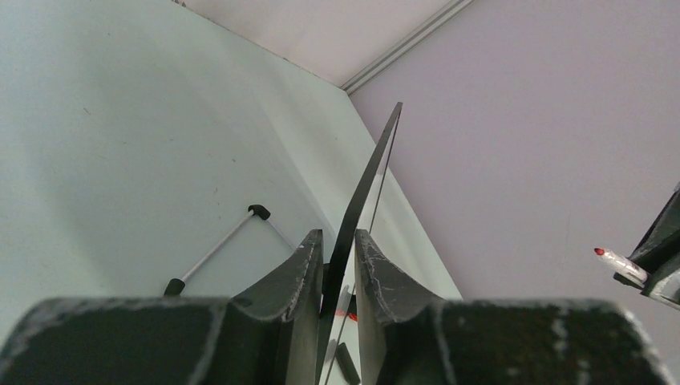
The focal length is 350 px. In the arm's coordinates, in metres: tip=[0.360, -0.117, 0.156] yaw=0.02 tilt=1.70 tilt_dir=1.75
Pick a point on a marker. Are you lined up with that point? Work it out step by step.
Marker: at (617, 262)
Going straight down, the gripper lands at: (145, 354)
Offset right in the picture ≈ 0.146 m
Offset up in the picture ≈ 0.030 m
Picture right, in the arm's axes = (cos(yaw), sin(yaw)) = (cos(0.02), sin(0.02)) = (1.000, 0.020)
Picture up, in the arm's axes = (-sin(yaw), cos(yaw)) = (-0.020, 1.000)
Move = offset right × picture right + offset up × picture up = 0.146 × (1.000, 0.020) + 0.030 × (-0.020, 1.000) = (0.145, 0.033) m
Target = tip + move = (0.360, -0.117) + (0.145, 0.033) = (0.505, -0.084) m
Length of the move = √(0.145² + 0.033²) = 0.149 m
Lined up (within 0.02 m)? 0.149 ≥ 0.02, so no
